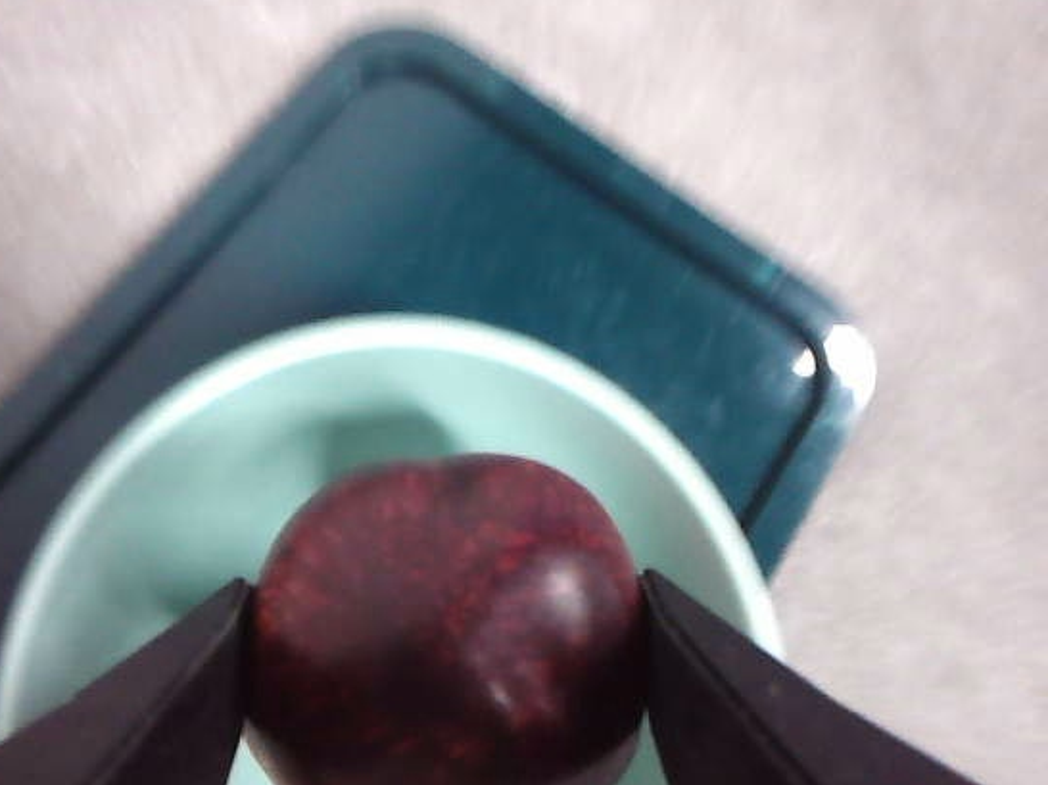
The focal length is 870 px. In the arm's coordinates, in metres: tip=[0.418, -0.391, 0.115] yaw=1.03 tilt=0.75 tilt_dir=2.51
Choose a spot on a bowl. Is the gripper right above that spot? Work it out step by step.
Bowl: pixel (204, 467)
Going straight down, the gripper lands at: (455, 600)
Gap right in the picture ≈ -0.043 m
Gap up in the picture ≈ 0.028 m
Picture right, in the arm's axes = (cos(yaw), sin(yaw)) = (cos(1.03), sin(1.03)) = (0.515, 0.857)
Picture up, in the arm's axes = (-sin(yaw), cos(yaw)) = (-0.857, 0.515)
Move = gap right * picture right + gap up * picture up = -0.043 * (0.515, 0.857) + 0.028 * (-0.857, 0.515) = (-0.046, -0.022) m
Target = tip + move = (0.418, -0.391) + (-0.046, -0.022) = (0.372, -0.413) m
Distance to move = sqrt((-0.046)^2 + (-0.022)^2) = 0.051 m
Lined up (within 0.02 m)? 0.051 >= 0.02, so no
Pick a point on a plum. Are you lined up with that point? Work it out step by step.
Plum: pixel (450, 668)
Going straight down, the gripper lands at: (455, 600)
Gap right in the picture ≈ -0.004 m
Gap up in the picture ≈ -0.011 m
Picture right, in the arm's axes = (cos(yaw), sin(yaw)) = (cos(1.03), sin(1.03)) = (0.515, 0.857)
Picture up, in the arm's axes = (-sin(yaw), cos(yaw)) = (-0.857, 0.515)
Move = gap right * picture right + gap up * picture up = -0.004 * (0.515, 0.857) + (-0.011) * (-0.857, 0.515) = (0.007, -0.009) m
Target = tip + move = (0.418, -0.391) + (0.007, -0.009) = (0.425, -0.400) m
Distance to move = sqrt(0.007^2 + (-0.009)^2) = 0.011 m
Lined up (within 0.02 m)? 0.011 < 0.02, so yes
